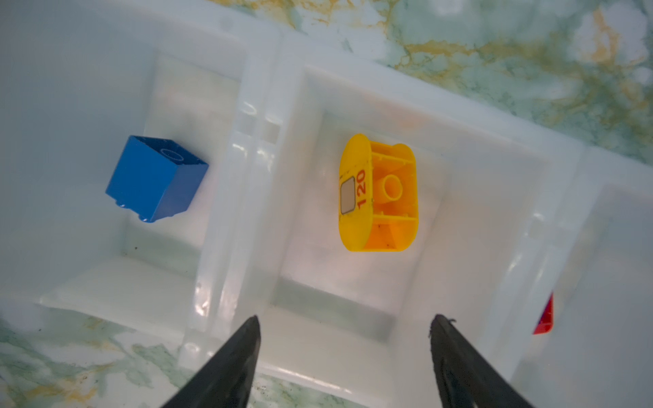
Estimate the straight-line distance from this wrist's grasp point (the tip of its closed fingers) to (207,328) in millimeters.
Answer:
58

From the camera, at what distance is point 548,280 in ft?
0.30

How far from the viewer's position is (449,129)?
93 millimetres

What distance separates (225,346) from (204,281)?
3.5cm

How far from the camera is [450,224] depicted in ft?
0.48

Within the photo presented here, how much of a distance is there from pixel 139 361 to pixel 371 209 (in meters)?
0.24

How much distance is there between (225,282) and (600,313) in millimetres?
235

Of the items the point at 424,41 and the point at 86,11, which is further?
the point at 424,41

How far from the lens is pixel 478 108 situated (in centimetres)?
8.5

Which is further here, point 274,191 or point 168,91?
point 168,91

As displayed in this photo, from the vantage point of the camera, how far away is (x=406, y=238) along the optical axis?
0.414 feet

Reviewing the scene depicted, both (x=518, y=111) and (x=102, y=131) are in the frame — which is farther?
(x=518, y=111)

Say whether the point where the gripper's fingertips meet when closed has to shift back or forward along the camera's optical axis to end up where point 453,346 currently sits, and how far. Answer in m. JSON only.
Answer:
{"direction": "back", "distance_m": 0.018}

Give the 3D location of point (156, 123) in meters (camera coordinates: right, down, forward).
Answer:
(-0.134, -0.051, 0.163)

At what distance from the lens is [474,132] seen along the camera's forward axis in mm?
87

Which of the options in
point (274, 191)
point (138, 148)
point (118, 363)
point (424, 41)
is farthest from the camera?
point (118, 363)

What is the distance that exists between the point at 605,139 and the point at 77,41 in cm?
32.3

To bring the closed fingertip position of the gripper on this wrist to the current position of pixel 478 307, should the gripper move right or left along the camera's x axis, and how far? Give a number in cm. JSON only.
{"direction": "right", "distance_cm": 6.0}

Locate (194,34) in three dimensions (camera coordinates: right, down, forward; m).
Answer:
(-0.058, -0.060, 0.088)

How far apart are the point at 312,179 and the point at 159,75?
125mm

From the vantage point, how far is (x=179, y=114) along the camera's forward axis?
0.16 meters

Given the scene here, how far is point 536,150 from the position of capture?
8.7 centimetres

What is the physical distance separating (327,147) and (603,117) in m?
0.19

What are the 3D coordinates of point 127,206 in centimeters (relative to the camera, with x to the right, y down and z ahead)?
(-13.2, 0.4, 13.9)

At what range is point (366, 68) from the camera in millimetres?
83

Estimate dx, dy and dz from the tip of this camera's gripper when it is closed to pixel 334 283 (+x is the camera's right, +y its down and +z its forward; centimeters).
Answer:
(-0.6, 1.1, 8.2)

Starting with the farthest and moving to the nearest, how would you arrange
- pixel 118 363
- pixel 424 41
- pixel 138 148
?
pixel 118 363 → pixel 424 41 → pixel 138 148
